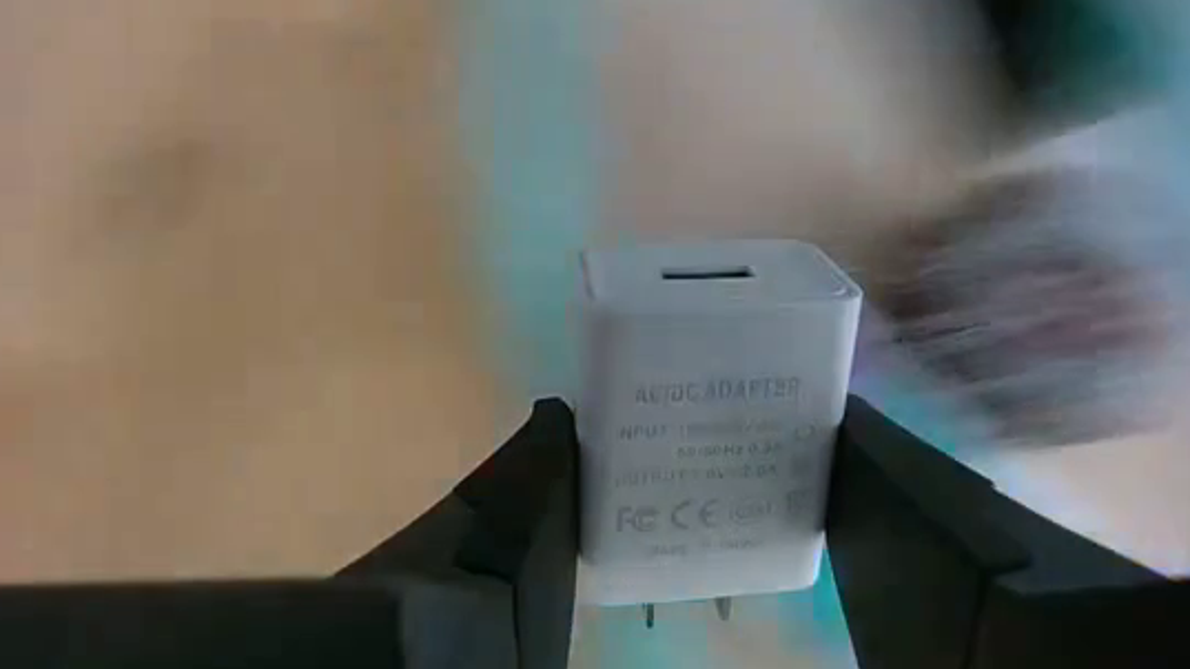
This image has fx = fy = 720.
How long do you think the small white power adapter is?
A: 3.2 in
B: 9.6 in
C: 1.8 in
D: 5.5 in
C
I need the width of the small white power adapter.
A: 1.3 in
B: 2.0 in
A
